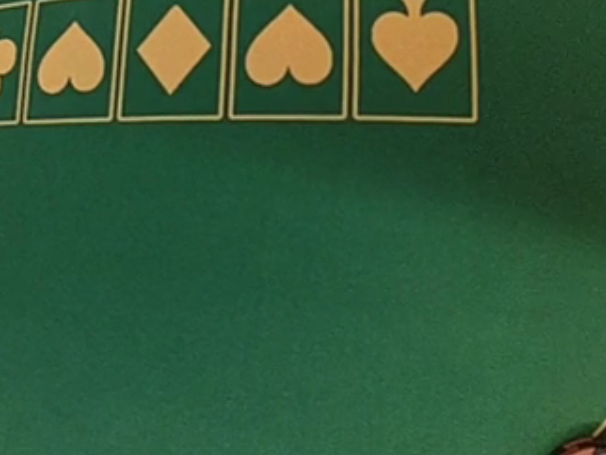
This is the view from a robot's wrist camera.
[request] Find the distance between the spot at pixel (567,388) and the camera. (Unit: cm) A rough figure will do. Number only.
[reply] 21
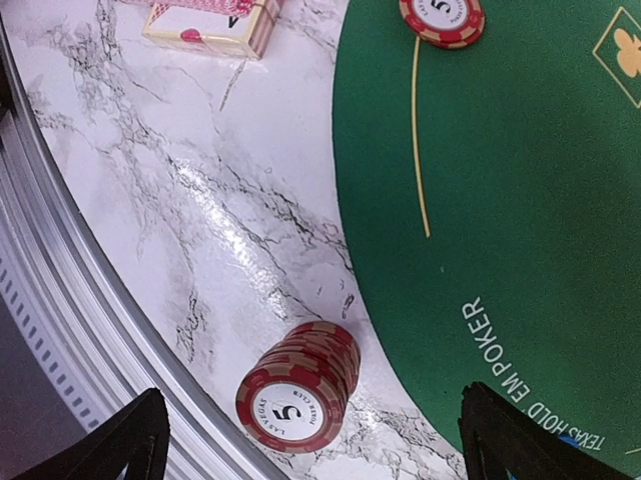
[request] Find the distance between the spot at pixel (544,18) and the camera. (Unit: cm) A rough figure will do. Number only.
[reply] 13
